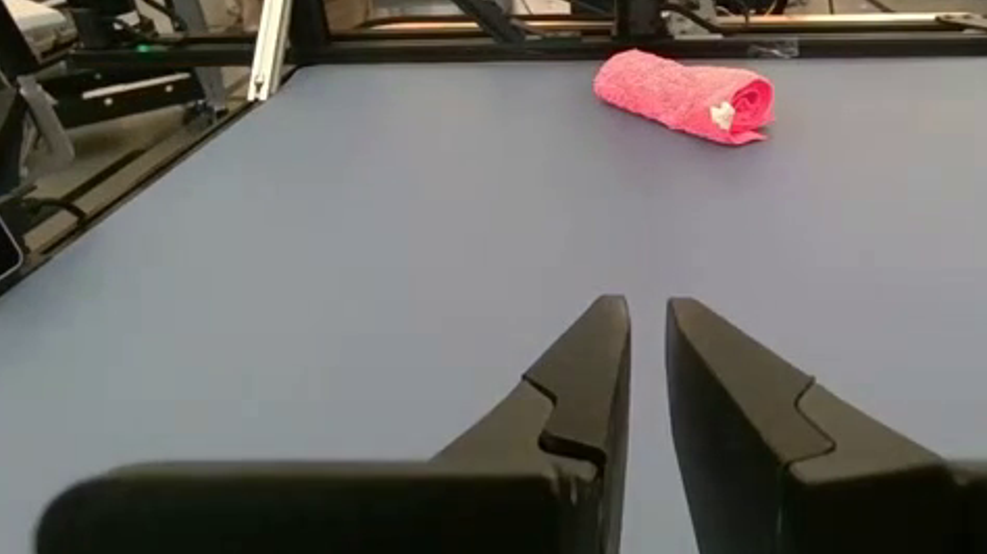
Measured across, the bright pink terry towel at x=711, y=103 comes to 0.054 m.
By my estimate, the bright pink terry towel at x=711, y=103 is 0.534 m from the camera.
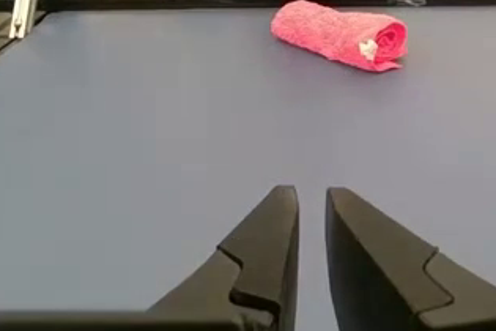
By my estimate, the bright pink terry towel at x=359, y=40 is 0.535 m from the camera.
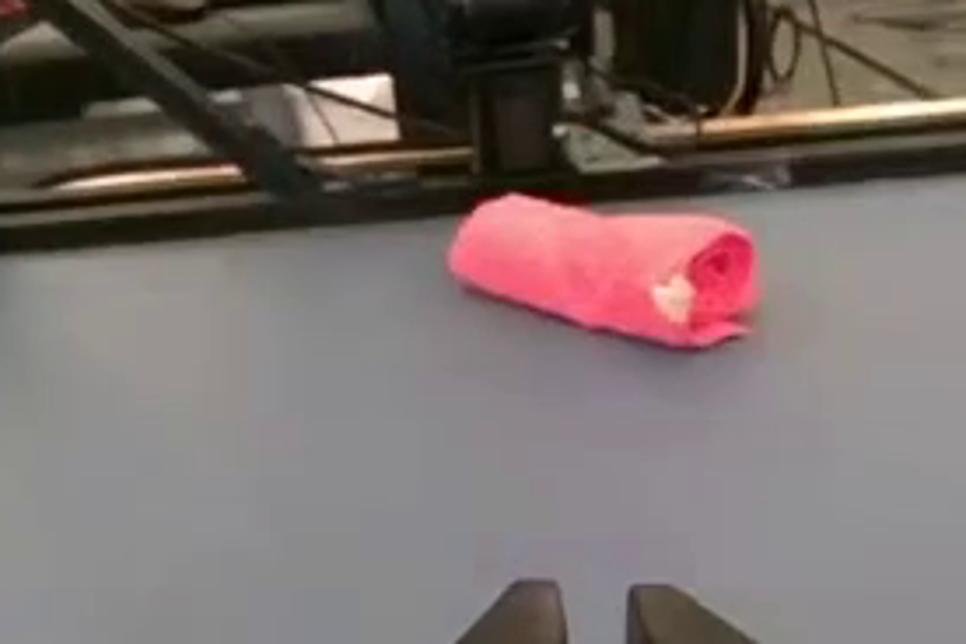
By my estimate, the bright pink terry towel at x=649, y=278 is 0.526 m from the camera.
